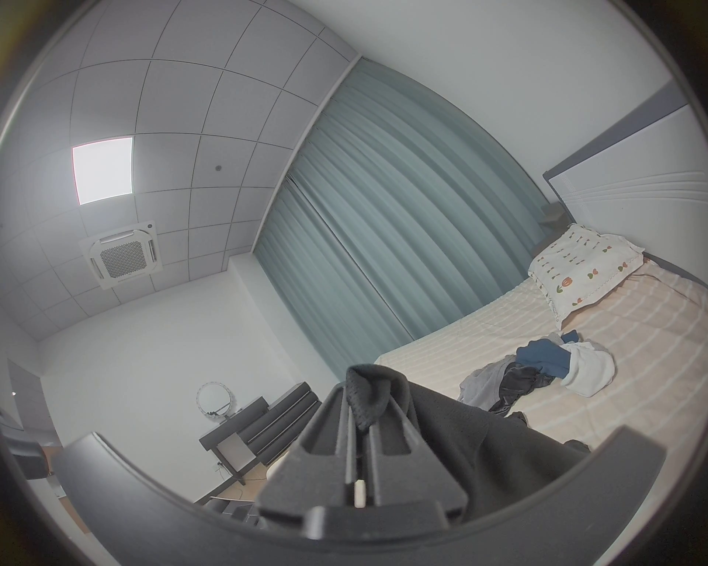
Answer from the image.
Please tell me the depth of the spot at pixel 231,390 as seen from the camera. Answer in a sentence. It's about 2.20 m away.
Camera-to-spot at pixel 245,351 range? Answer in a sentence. It's roughly 2.62 m from the lens.
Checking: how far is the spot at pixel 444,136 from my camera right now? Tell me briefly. Close to 1.22 m.
